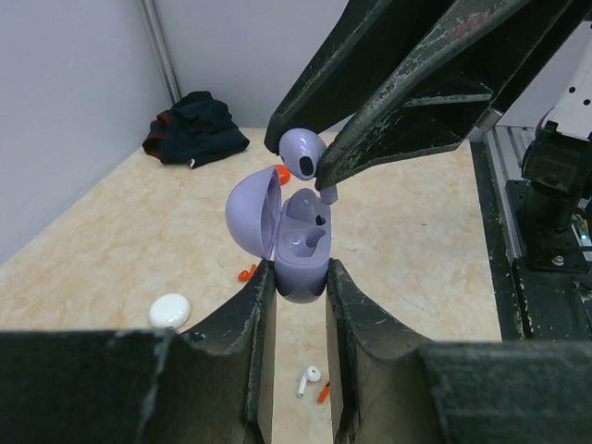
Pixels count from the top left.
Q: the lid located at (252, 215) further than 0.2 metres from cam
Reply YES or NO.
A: NO
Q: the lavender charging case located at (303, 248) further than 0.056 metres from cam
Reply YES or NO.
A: YES
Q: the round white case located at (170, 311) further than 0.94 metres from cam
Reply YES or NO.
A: NO
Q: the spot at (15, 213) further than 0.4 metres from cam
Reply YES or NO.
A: YES
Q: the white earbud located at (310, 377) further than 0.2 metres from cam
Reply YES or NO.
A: YES
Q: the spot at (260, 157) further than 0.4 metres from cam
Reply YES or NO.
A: YES
